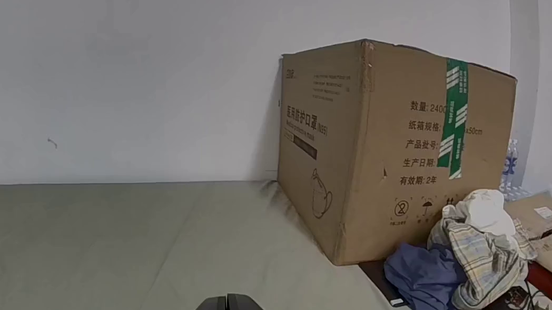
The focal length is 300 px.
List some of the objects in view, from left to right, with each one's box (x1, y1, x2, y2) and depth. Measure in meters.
1. large cardboard box: [278, 41, 516, 265]; 0.561 m
2. white cloth: [454, 189, 516, 243]; 0.521 m

